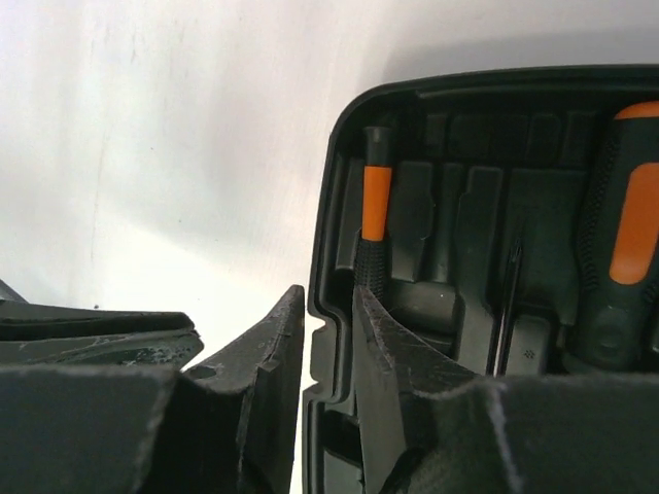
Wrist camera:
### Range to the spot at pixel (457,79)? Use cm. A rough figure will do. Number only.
15

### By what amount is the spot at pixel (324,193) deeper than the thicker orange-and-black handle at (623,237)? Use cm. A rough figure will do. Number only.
5

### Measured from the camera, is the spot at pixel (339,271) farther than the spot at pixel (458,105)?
yes

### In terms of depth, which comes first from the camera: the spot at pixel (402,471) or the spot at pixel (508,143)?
spot at pixel (402,471)

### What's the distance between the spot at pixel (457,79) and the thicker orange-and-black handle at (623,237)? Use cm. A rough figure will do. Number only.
8

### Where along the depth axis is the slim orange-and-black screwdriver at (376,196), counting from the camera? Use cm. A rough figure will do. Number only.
17

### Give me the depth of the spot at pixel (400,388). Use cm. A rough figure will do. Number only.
6

